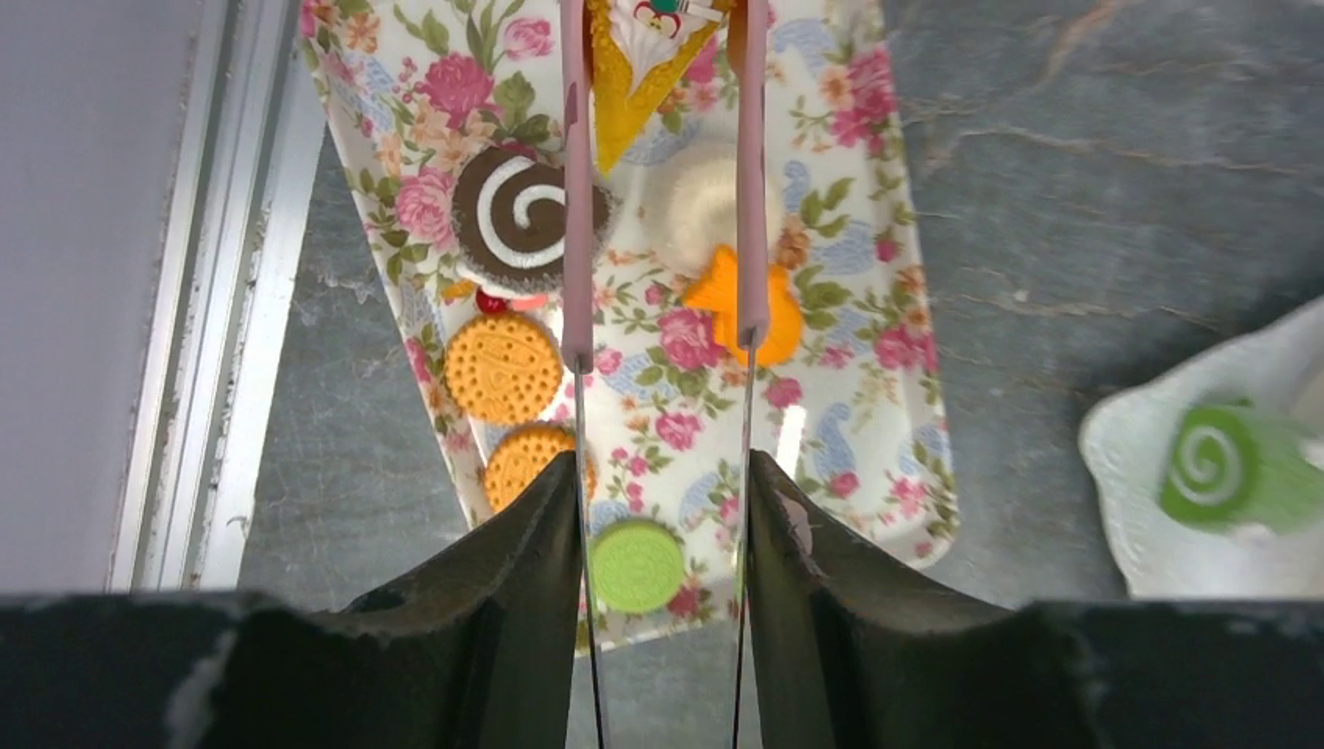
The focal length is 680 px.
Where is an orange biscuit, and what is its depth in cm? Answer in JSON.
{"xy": [503, 359], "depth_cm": 27.9}
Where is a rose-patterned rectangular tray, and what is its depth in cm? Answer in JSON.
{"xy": [434, 70], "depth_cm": 26.2}
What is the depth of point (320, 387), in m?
0.292
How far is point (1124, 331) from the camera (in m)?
0.309
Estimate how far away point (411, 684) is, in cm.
5.0
